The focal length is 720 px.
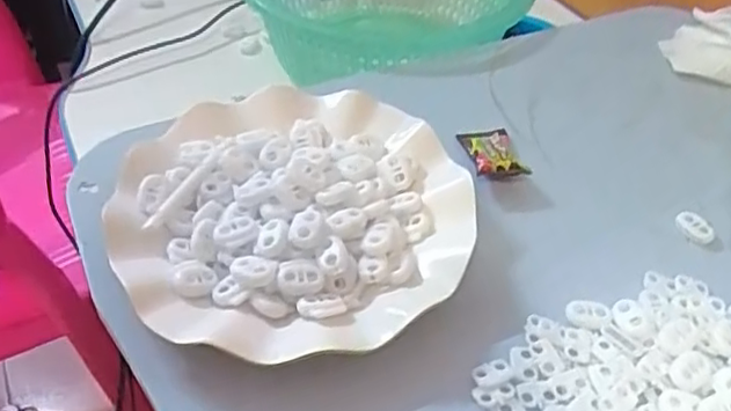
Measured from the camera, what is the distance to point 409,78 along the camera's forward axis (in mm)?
506

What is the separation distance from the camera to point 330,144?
16.15 inches

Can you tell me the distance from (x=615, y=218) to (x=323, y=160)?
0.168 meters

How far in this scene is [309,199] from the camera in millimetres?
369

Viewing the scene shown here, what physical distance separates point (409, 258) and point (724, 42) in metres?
0.333

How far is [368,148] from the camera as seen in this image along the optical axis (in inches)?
16.19

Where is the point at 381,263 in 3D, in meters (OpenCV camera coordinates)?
(0.008, 0.028, 0.350)

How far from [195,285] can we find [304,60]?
0.879ft

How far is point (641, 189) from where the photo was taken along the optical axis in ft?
1.402

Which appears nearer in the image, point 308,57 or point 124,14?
point 308,57

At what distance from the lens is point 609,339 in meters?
0.342

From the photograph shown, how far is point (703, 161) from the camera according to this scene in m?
0.444

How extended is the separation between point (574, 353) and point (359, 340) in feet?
0.331

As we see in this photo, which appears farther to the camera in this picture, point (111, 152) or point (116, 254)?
point (111, 152)

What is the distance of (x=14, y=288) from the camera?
67.4 centimetres

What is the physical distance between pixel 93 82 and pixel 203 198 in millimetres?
306

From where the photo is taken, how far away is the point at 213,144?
40.2 centimetres

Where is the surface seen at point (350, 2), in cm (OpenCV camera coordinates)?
(-1.5, -20.5, 72.4)

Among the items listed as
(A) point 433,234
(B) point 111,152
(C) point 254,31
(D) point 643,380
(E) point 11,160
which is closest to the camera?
(D) point 643,380

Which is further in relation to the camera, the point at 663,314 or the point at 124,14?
the point at 124,14

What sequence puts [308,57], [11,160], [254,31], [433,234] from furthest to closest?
[11,160]
[254,31]
[308,57]
[433,234]

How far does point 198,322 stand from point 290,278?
4.5 cm

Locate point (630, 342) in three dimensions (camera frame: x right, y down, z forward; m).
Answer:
(0.126, 0.065, 0.340)
